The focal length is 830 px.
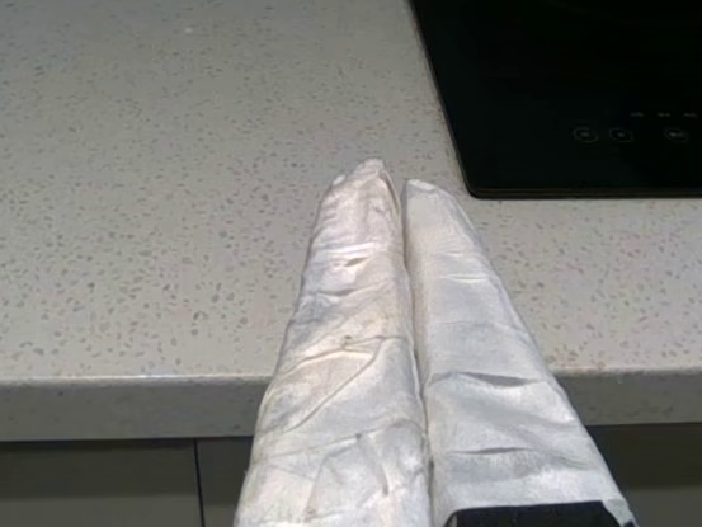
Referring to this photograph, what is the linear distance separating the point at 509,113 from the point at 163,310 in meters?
0.223

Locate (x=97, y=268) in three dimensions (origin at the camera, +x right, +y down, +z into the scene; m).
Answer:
(-0.112, 0.002, 0.359)

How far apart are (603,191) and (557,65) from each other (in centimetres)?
11.4

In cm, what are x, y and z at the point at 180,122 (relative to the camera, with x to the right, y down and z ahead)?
(-9.1, -7.5, 43.5)

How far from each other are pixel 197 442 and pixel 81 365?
6.8 centimetres

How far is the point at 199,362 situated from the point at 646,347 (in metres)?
0.185

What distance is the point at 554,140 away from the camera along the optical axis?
1.438 ft

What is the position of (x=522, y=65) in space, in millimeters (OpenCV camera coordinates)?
(101, -118, 490)

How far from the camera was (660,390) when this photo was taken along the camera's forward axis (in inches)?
13.81

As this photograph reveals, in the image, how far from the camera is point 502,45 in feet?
1.660

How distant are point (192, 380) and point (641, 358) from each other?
0.183 meters

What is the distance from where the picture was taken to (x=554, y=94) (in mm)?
470

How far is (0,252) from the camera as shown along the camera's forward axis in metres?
0.361

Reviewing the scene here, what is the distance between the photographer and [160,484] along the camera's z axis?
374 millimetres

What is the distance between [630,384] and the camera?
34.6 cm

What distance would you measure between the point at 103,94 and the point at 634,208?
0.941 ft

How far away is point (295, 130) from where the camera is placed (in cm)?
43.8

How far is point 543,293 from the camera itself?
1.204 feet
